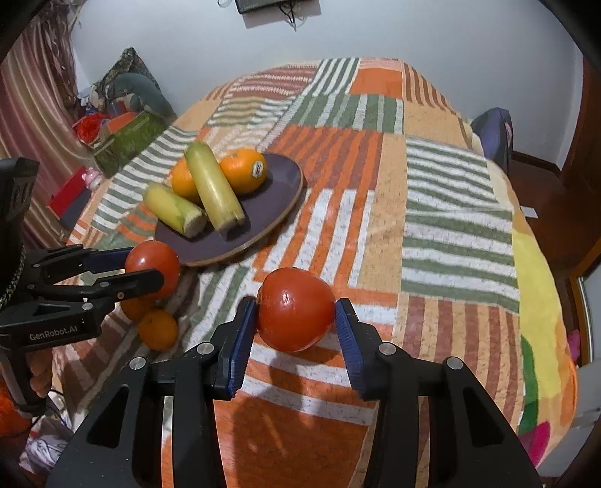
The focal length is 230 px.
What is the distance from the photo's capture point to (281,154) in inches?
11.27

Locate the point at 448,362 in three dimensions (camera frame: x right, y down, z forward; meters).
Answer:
(0.054, 0.040, 0.061)

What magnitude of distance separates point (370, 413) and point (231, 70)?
1558mm

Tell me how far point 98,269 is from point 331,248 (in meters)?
0.21

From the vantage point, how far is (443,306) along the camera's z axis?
14.1cm

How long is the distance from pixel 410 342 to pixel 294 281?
0.09 m

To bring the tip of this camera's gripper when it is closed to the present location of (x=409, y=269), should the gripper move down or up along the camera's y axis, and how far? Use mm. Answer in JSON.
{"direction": "up", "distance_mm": 20}

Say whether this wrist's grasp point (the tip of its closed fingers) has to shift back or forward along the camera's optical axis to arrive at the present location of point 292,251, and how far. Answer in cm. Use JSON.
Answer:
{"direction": "forward", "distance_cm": 7.2}

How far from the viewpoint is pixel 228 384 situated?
6.2cm

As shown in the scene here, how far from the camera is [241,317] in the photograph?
9.6 centimetres

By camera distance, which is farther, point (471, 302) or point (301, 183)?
point (301, 183)

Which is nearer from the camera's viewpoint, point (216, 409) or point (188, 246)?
point (216, 409)

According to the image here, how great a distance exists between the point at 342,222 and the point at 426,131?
27.0 cm

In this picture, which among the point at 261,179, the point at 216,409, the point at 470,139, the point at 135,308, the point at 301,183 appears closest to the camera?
the point at 216,409

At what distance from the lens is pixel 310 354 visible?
146 millimetres

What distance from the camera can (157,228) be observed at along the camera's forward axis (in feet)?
0.84

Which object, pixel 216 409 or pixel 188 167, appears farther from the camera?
pixel 188 167

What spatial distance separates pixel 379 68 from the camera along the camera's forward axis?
431mm

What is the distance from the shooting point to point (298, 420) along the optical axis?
0.12 metres

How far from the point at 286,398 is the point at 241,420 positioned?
0.03 metres

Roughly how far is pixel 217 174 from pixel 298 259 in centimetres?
12.1

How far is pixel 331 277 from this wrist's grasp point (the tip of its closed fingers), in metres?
0.06

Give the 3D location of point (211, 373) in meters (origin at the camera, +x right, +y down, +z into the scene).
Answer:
(-0.028, 0.042, 0.066)

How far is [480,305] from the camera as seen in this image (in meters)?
0.13

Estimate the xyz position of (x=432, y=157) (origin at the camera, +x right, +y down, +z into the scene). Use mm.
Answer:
(182, -120, 249)

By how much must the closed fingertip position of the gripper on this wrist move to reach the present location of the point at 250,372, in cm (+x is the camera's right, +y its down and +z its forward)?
(-3.1, 4.9, 1.3)

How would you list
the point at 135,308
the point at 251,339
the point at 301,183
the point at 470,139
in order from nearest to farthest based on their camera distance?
the point at 251,339, the point at 135,308, the point at 301,183, the point at 470,139
